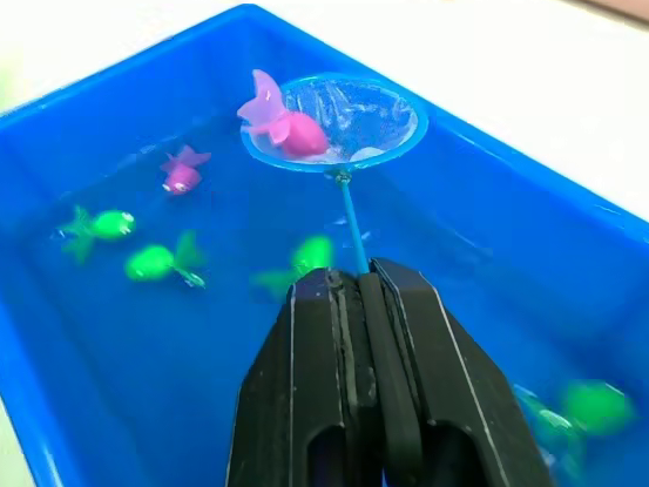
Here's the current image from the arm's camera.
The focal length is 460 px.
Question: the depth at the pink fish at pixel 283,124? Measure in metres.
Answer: 0.192

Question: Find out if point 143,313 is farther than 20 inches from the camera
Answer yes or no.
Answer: No

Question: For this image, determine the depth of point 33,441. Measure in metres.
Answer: 0.132

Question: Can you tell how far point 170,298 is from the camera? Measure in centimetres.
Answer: 22.0

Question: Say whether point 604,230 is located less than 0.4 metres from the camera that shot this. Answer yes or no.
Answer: Yes

